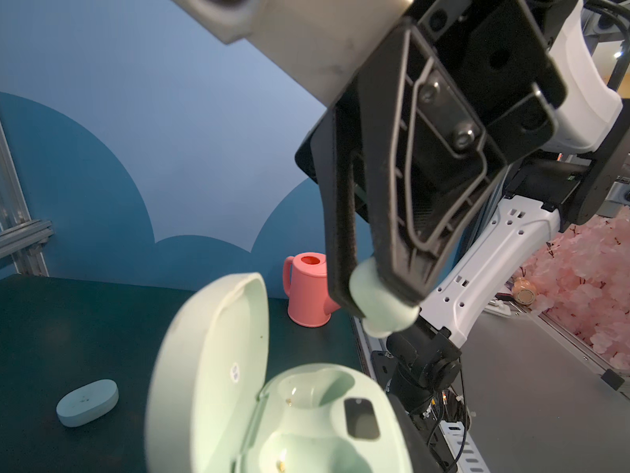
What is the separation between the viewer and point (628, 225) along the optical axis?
629 mm

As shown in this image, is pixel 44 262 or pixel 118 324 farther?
pixel 44 262

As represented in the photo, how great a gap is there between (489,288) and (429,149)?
0.304 meters

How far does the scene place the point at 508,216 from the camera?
1.106 ft

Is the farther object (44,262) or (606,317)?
(606,317)

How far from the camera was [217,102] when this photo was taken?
0.485 metres

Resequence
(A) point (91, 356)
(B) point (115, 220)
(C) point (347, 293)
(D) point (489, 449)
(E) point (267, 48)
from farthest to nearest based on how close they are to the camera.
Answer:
(B) point (115, 220)
(A) point (91, 356)
(D) point (489, 449)
(E) point (267, 48)
(C) point (347, 293)

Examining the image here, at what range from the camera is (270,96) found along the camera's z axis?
1.601 feet

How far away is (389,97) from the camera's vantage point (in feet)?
0.277

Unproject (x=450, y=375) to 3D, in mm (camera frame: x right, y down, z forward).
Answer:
(169, 163, 317)

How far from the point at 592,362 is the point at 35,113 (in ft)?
3.966

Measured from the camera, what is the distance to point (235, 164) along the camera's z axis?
1.712 feet

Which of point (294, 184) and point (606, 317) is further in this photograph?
point (606, 317)

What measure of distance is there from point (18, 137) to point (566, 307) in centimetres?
127.5

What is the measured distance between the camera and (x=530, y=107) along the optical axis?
3.81 inches

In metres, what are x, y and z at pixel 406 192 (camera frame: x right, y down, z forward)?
(0.026, -0.011, 0.077)

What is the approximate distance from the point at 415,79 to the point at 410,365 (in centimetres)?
32.9

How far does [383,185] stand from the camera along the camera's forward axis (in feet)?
0.247

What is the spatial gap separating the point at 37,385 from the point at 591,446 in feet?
2.674

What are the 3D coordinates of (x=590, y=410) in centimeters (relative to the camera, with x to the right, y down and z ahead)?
(50.7, 29.7, 45.7)

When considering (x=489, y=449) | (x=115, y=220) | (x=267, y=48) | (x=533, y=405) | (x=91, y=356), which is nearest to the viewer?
(x=267, y=48)

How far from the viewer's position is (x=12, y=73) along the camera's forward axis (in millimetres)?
446

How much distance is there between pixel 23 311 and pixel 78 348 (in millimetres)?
144
